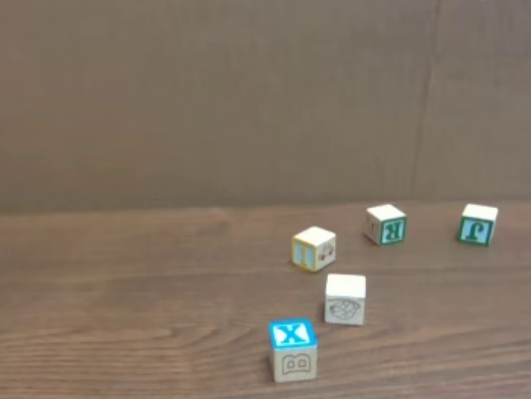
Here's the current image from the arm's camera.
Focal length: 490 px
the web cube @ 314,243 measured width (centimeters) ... 3.9
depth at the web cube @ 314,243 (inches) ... 18.3
